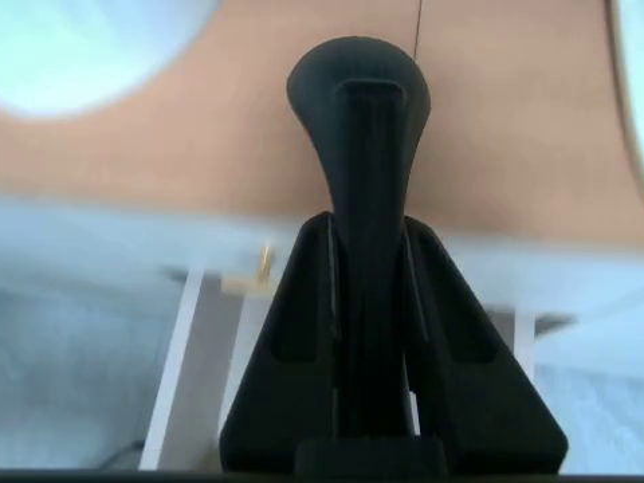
Which has more distance from the camera: the spot at pixel (x=578, y=171) or the spot at pixel (x=180, y=67)?
Answer:
the spot at pixel (x=180, y=67)
Tell me the distance from the viewpoint to the spot at pixel (x=527, y=144).
Answer:
161 millimeters
From the spot at pixel (x=468, y=218), how far is the spot at pixel (x=578, y=171)?
Answer:
43 millimeters
Is the spot at pixel (x=160, y=95) located more distant from the camera compared to the spot at pixel (x=172, y=246)?
Answer:
no
